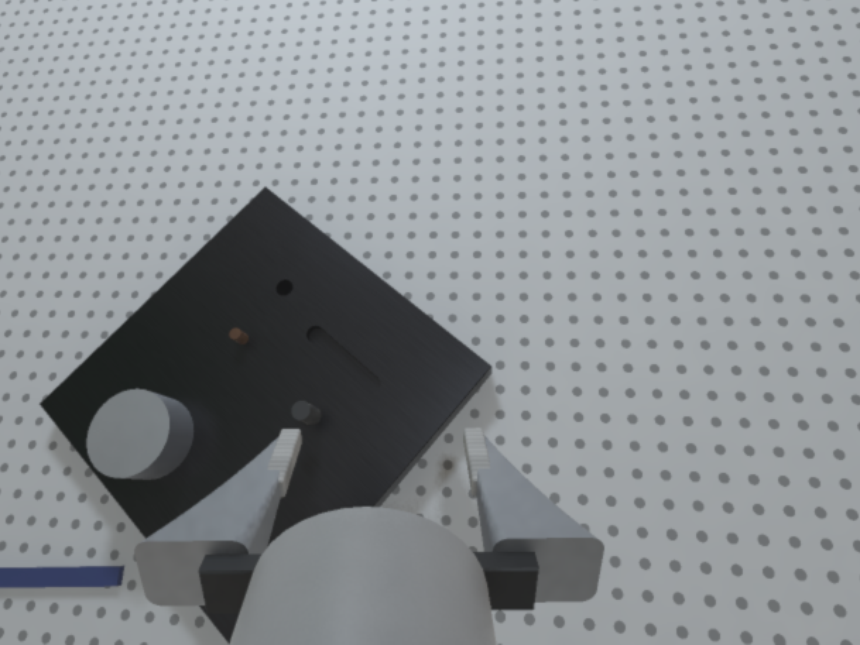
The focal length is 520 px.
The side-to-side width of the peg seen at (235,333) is 0.6 cm.
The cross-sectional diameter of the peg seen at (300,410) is 0.9 cm.
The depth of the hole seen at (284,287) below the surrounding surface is 1.5 cm.
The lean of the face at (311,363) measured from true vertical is 90 degrees.
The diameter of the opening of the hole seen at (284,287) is 1.0 cm.
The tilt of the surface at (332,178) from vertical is 90 degrees.
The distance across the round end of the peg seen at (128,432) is 4.3 cm.
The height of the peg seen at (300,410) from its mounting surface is 1.8 cm.
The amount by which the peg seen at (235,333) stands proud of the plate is 1.0 cm.
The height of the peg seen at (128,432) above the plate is 2.3 cm.
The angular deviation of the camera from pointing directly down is 20 degrees.
